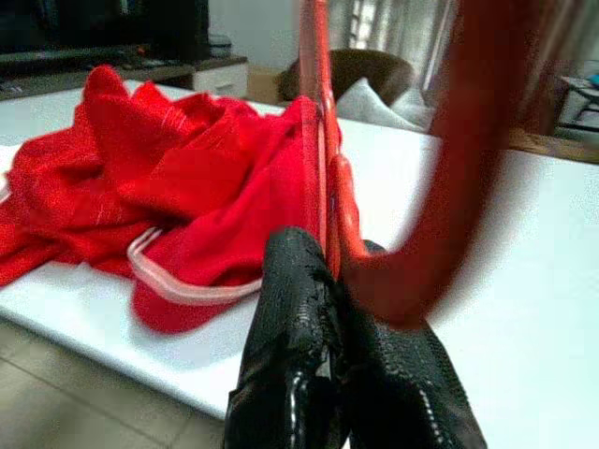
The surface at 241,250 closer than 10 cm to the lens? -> no
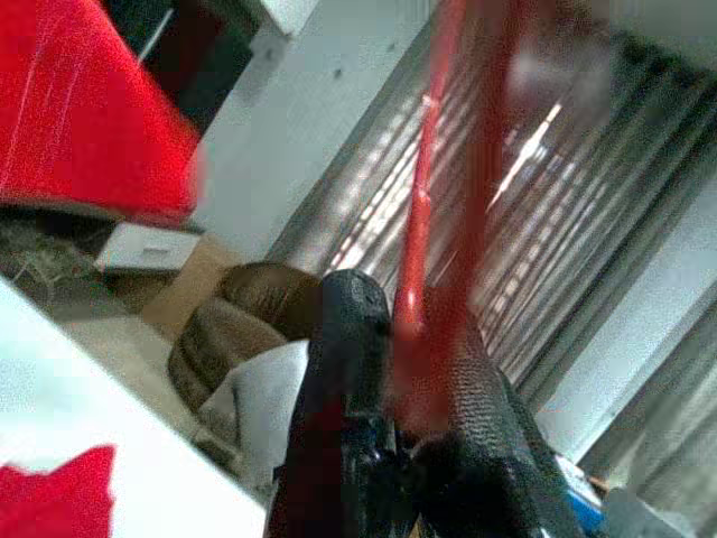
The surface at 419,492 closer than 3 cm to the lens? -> no
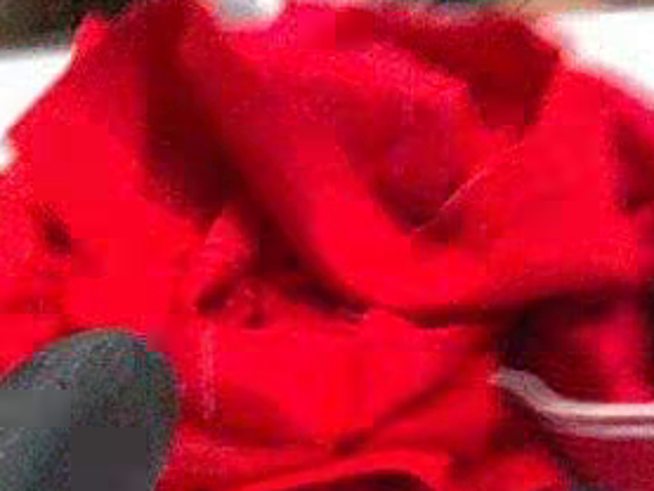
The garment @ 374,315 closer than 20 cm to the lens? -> no
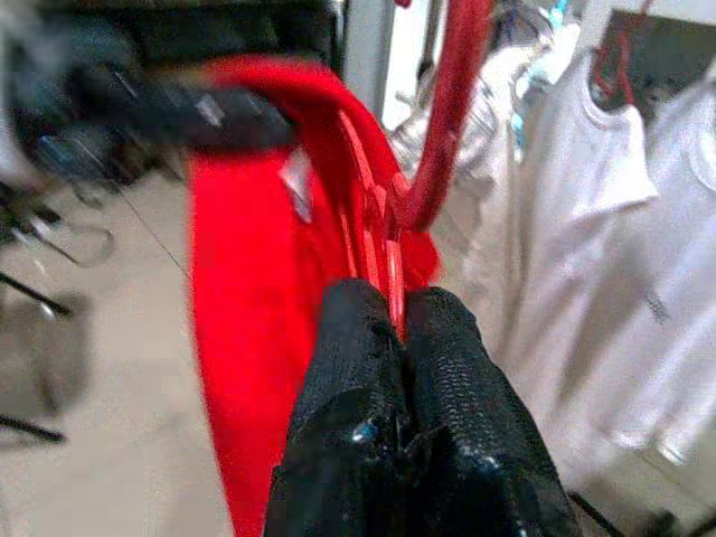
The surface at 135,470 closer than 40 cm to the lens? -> no
